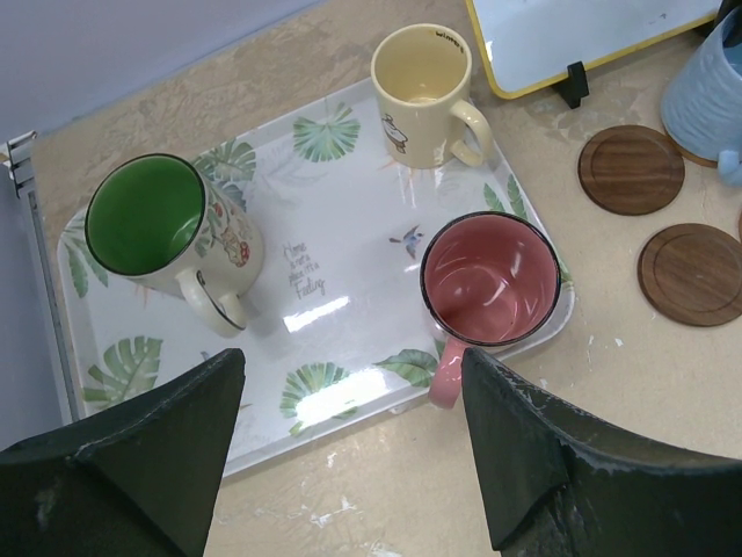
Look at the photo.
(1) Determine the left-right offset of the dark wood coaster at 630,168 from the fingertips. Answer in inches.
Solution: 9.4 inches right
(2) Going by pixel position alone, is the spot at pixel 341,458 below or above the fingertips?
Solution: below
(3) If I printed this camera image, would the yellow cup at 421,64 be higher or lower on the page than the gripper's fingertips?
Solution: higher
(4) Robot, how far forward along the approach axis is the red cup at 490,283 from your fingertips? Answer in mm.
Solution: 177 millimetres
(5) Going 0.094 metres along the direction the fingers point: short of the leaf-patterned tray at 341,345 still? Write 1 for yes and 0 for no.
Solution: 1
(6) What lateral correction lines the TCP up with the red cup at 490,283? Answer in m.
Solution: 0.107 metres right
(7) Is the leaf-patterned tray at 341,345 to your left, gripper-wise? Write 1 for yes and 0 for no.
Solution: 1
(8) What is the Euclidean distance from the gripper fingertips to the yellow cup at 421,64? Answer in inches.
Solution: 13.1 inches
